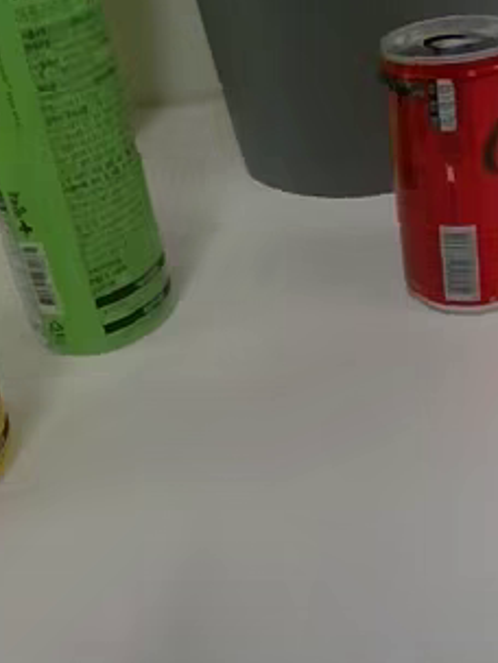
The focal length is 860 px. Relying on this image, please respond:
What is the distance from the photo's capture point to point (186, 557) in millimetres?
262

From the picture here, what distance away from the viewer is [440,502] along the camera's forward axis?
263mm

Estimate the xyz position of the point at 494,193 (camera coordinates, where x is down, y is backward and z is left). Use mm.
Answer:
(-51, -307, -89)

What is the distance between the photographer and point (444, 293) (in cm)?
33.6

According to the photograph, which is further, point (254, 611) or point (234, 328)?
point (234, 328)

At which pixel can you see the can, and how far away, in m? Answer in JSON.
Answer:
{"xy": [461, 160], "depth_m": 0.300}

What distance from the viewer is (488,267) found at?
32.5cm

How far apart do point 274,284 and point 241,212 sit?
8.1 centimetres

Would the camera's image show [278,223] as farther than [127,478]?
Yes

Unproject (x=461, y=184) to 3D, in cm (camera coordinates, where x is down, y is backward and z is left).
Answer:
(-5.4, -30.6, -7.7)

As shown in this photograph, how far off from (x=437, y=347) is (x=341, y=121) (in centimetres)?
14.7

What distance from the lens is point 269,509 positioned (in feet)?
0.895

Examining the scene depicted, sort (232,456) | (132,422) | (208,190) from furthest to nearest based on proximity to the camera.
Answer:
(208,190) > (132,422) > (232,456)

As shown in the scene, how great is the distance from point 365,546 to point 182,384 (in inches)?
4.18

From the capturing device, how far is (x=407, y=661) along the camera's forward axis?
22.3cm

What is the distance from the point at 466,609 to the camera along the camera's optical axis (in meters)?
0.232

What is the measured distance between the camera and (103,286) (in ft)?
1.128

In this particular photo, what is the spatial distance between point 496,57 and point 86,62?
14.6 cm
